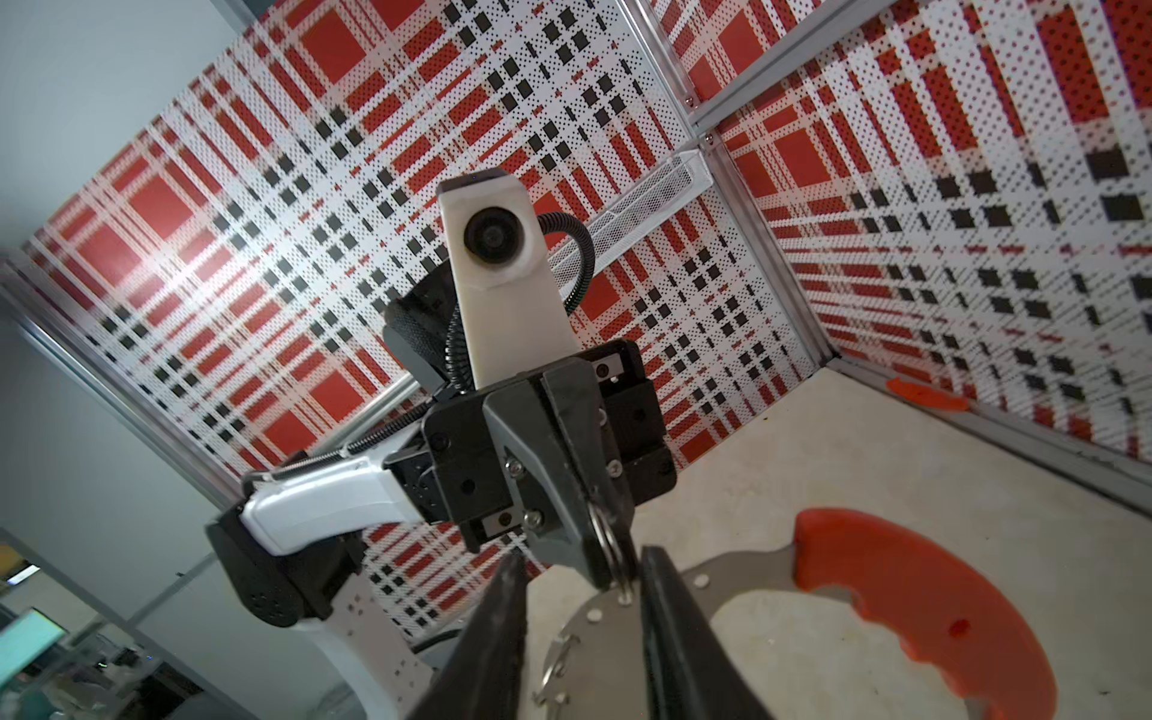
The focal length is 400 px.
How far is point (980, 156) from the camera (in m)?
0.34
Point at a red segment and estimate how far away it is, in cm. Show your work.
Pixel: (330, 43)
Edge pixels: (315, 59), (350, 33)
Size in pixels = sqrt((350 - 315)^2 + (59 - 33)^2) = 44 px
Actual size ≈ 6.6 cm
Depth = focal length * actual size / size in pixels = 400 * 6.6 / 44 = 60.0 cm
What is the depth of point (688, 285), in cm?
74.0
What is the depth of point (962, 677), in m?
0.10
